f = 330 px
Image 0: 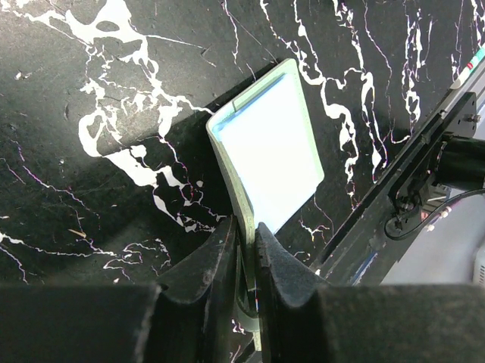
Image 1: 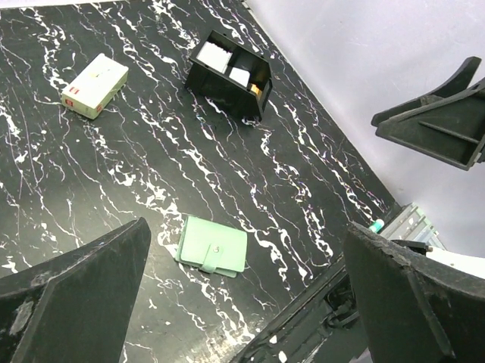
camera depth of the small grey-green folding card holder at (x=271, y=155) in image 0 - 0.224 m
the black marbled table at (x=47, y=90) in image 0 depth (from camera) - 0.140 m
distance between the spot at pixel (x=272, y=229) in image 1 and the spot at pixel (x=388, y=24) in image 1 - 0.493 m
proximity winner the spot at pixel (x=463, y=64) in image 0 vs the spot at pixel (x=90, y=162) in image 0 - The spot at pixel (x=90, y=162) in image 0
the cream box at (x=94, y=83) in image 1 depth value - 0.543 m
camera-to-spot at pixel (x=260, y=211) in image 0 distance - 0.228 m
